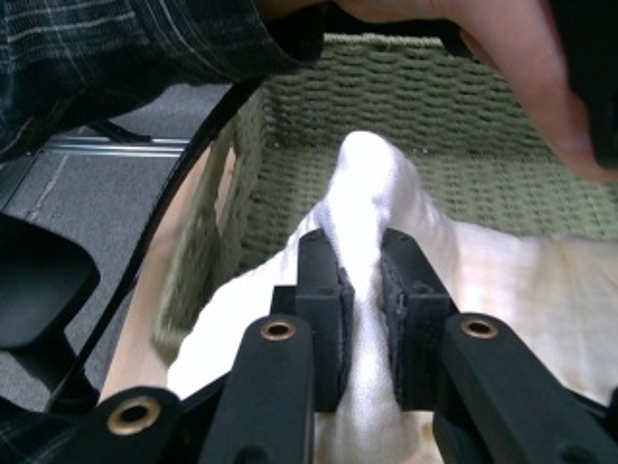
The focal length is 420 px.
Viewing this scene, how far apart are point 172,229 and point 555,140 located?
0.305 metres

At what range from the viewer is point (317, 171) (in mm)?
391

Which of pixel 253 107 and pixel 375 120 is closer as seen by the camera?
pixel 253 107

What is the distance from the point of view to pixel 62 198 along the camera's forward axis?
1197 mm

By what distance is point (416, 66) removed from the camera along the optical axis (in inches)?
13.36

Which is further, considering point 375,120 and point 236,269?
point 375,120

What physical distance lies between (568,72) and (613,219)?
345 millimetres

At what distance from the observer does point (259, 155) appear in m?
0.386

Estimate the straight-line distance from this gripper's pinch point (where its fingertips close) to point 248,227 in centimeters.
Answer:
24.6

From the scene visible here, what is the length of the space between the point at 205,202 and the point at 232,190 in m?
0.063

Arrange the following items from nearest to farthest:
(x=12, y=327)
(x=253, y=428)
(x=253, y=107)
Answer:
(x=253, y=428) → (x=12, y=327) → (x=253, y=107)

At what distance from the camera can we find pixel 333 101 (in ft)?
1.215

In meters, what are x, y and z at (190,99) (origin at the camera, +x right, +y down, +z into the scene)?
(-0.409, -0.457, 1.453)

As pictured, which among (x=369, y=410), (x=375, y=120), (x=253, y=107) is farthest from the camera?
(x=375, y=120)

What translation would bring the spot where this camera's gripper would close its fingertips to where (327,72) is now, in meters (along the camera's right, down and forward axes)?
(0.004, -0.141, 0.237)

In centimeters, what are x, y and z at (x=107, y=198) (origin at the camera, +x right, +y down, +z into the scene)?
(-57.3, -9.6, 119.8)

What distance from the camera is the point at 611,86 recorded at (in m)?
0.086

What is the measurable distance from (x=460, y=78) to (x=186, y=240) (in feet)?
0.848

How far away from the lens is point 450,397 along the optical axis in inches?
2.78

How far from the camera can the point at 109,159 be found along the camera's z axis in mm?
1288

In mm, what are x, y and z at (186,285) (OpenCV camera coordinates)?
(-69, 30, 237)

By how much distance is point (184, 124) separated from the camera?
1.380m

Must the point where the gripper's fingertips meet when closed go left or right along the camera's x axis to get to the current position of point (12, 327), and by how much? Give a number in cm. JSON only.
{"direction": "left", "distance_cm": 20.8}

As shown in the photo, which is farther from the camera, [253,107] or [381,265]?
[253,107]

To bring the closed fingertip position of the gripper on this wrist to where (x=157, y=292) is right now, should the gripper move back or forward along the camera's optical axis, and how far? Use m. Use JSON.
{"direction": "forward", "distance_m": 0.209}

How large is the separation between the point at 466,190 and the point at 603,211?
0.122 meters

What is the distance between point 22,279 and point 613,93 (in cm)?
34.9
